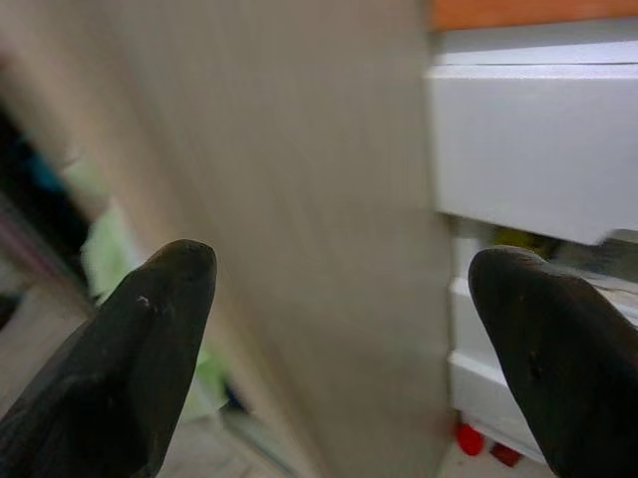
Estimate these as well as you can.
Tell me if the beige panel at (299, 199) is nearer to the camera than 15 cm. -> No
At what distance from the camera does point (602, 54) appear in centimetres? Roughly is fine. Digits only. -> 26
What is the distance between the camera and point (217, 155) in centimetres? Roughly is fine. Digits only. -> 23
